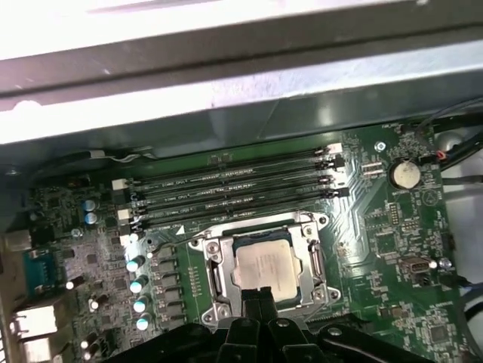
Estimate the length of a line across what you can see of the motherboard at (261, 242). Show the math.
True span ≈ 29.4 cm
Edges: (31, 242), (452, 242)
Span in pixels = 452 − 31 = 421 px
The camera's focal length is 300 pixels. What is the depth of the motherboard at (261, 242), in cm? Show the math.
Distance from the camera = focal length × true span ÷ span in pixels = 300 × 29.4 ÷ 421 = 21.0 cm
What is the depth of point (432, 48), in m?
0.070
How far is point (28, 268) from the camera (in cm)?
20.1
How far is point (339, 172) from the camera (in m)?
0.211
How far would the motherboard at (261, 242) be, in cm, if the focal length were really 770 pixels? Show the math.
Distance from the camera = focal length × true span ÷ span in pixels = 770 × 29.4 ÷ 421 = 53.8 cm
